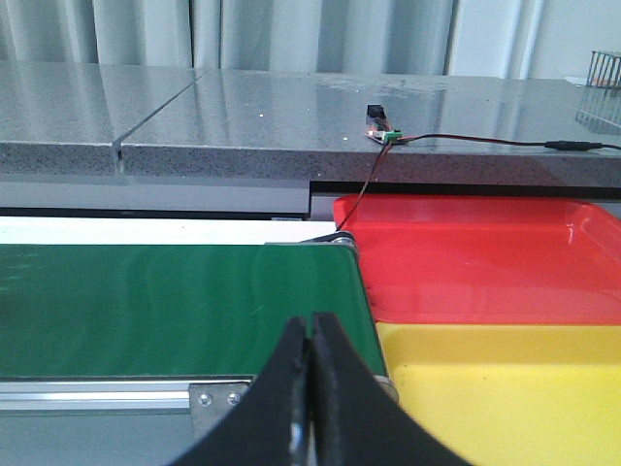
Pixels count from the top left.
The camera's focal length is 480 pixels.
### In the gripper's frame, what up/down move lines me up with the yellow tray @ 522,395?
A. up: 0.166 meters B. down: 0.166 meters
B

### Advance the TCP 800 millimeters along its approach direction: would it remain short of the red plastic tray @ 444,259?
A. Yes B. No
B

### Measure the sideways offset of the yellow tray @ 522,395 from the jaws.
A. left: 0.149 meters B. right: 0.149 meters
B

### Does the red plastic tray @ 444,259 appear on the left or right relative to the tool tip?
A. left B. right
B

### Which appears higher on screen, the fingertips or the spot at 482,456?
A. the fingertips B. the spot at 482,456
A

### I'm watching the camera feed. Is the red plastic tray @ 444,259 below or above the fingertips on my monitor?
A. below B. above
B

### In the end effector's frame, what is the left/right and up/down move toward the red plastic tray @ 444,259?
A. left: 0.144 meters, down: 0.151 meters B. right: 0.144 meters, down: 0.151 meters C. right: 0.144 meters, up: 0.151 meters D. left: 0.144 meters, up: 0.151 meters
B

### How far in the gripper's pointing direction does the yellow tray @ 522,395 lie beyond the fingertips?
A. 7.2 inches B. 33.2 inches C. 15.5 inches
A

